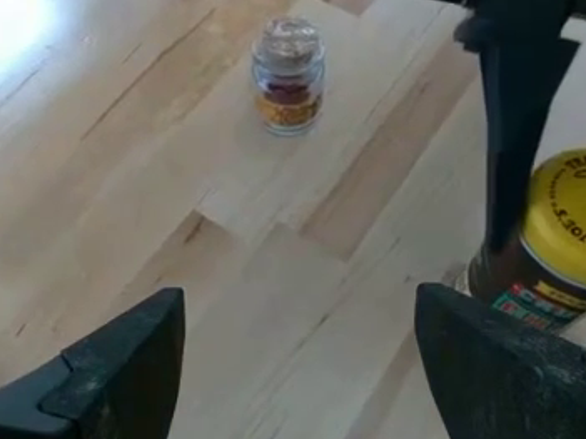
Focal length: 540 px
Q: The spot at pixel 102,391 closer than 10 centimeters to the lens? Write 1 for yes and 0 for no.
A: 1
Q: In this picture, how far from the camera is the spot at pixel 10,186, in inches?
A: Measured from the camera, the spot at pixel 10,186 is 12.1 inches away.
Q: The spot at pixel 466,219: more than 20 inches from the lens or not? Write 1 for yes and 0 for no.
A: 0
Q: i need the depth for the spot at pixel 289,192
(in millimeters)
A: The spot at pixel 289,192 lies at roughly 309 millimeters from the camera.
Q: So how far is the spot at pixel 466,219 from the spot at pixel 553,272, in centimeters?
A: The distance from the spot at pixel 466,219 to the spot at pixel 553,272 is 12.3 centimeters.
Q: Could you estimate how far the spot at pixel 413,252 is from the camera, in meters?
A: In camera coordinates, the spot at pixel 413,252 has a depth of 0.293 meters.
